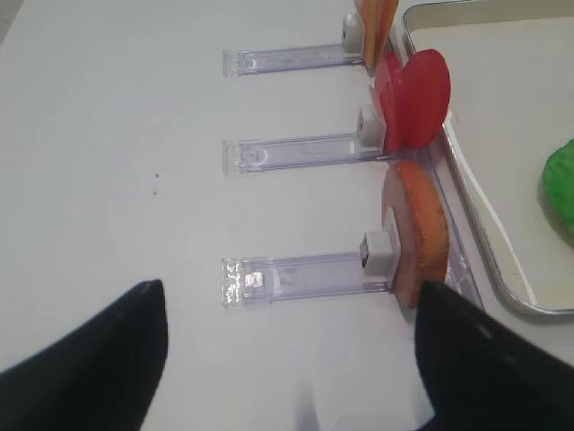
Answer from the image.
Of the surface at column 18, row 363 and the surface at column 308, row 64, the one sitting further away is the surface at column 308, row 64.
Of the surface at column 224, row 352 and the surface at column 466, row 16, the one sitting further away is the surface at column 466, row 16.
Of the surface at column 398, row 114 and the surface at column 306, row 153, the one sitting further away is the surface at column 306, row 153.
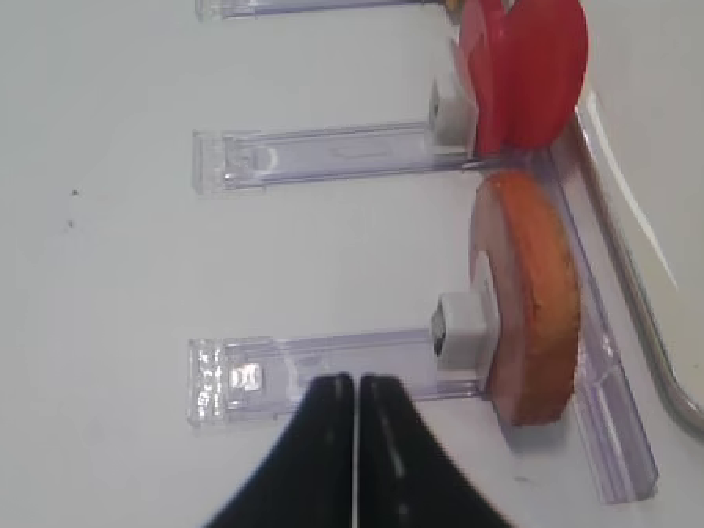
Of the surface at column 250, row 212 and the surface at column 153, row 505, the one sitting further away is the surface at column 250, row 212.
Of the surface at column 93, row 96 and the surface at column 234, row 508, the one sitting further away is the surface at column 93, row 96.
